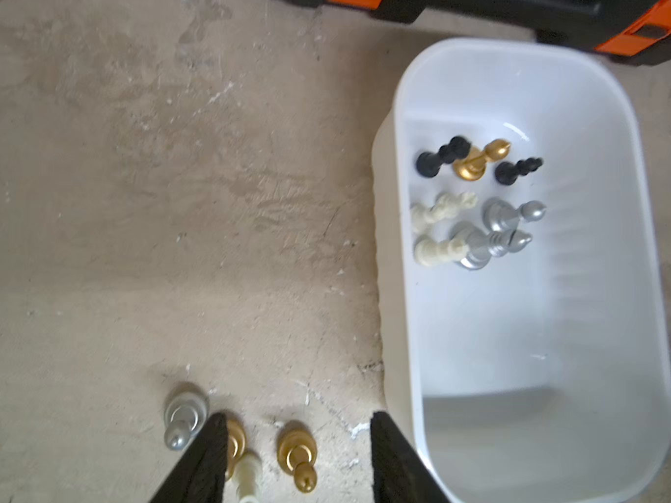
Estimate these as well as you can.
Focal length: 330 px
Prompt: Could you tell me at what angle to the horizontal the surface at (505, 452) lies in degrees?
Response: 82 degrees

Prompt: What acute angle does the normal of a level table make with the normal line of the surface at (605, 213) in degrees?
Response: 84 degrees

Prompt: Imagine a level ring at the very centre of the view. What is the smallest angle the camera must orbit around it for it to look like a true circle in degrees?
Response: 17 degrees

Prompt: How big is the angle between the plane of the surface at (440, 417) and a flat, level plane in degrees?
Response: 11 degrees

